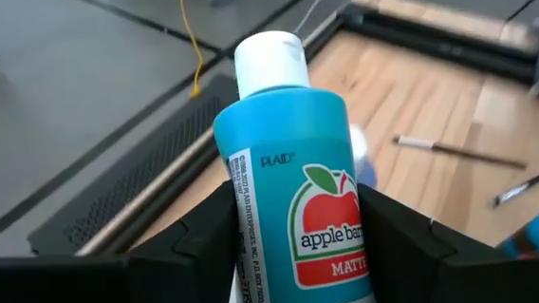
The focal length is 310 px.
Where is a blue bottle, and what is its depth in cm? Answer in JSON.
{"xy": [282, 128], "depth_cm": 8.5}
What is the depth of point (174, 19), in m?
2.314
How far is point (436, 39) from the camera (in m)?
0.515
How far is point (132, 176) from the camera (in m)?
0.550
